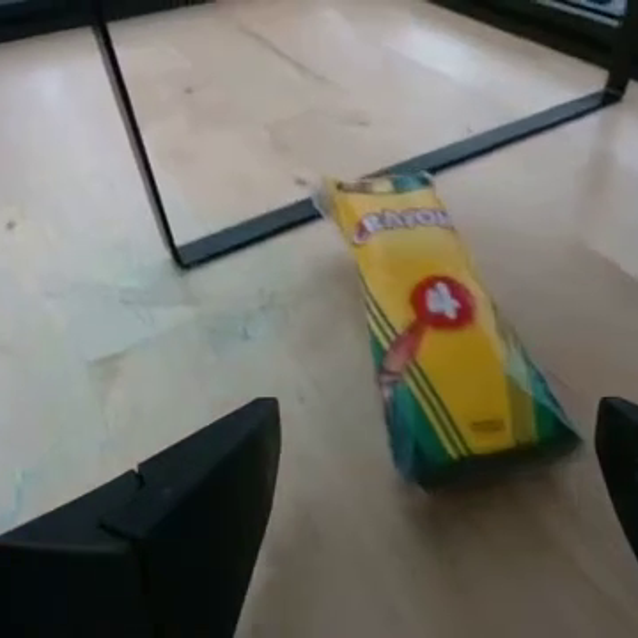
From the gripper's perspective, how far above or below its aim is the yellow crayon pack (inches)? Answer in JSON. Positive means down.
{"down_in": -0.5}

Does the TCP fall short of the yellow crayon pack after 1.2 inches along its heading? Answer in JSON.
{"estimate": false}

